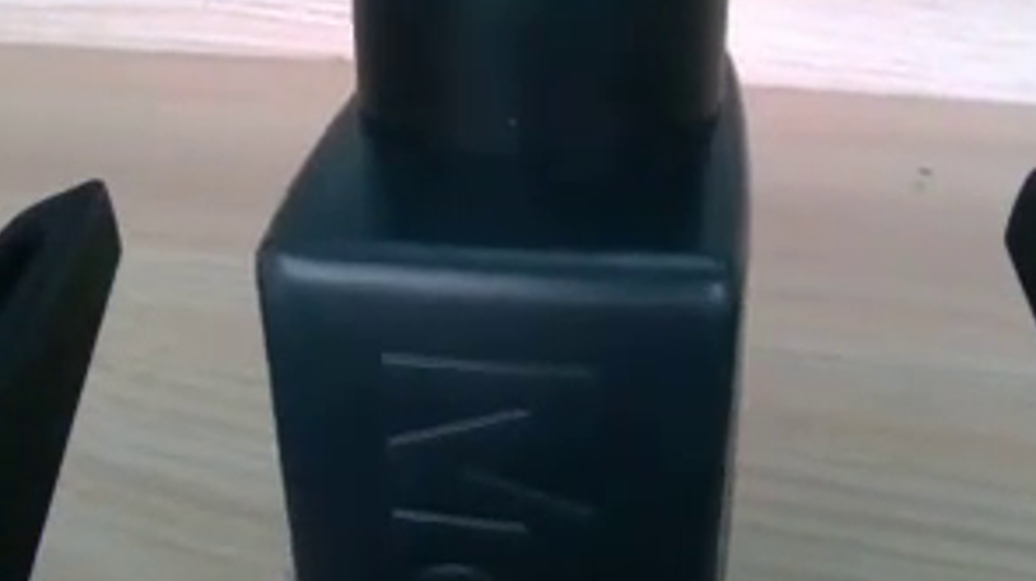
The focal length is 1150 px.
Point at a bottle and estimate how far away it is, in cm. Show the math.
Location: (512, 474)
Edge pixels: (260, 250), (747, 250)
Apparent size = 747 - 260 = 487 px
Physical size ~ 3.2 cm
Distance = focal length * physical size / apparent size = 1150 * 3.2 / 487 = 7.6 cm
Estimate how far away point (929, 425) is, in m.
0.226
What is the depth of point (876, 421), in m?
0.227
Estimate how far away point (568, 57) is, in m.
0.085
